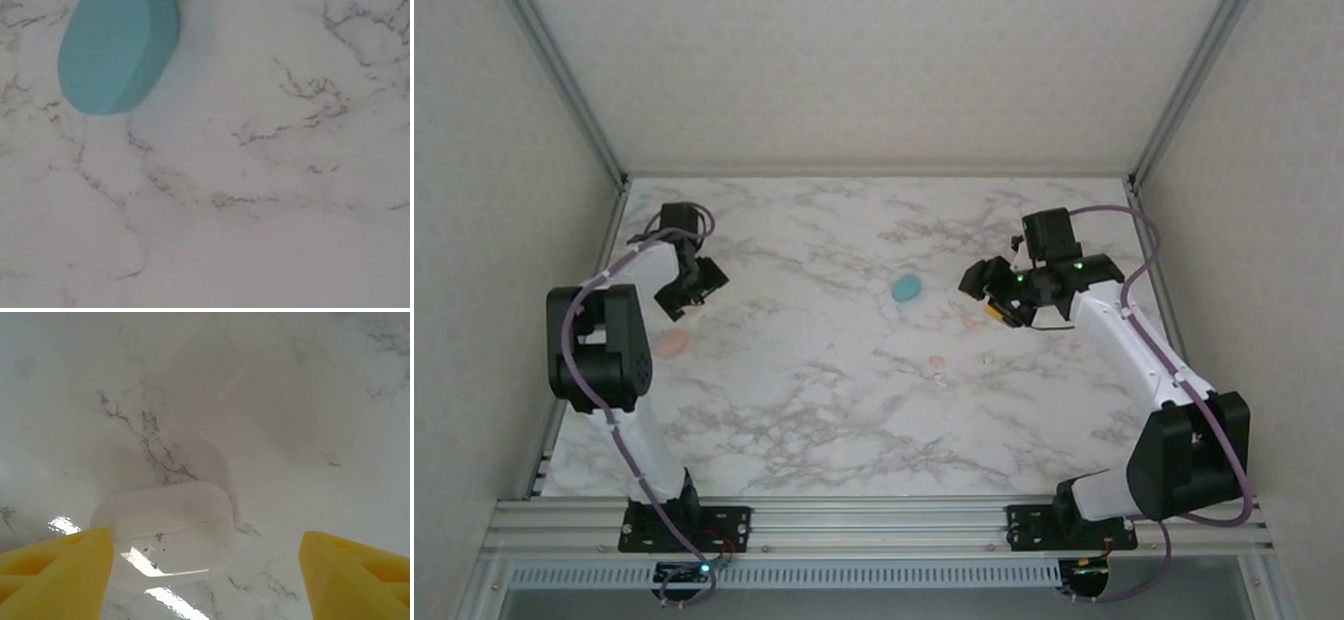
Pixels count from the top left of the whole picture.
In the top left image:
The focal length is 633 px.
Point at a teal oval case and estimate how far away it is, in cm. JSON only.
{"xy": [118, 42], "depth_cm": 25.0}
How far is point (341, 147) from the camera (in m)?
0.231
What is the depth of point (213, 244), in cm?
27.3
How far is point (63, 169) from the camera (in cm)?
31.8
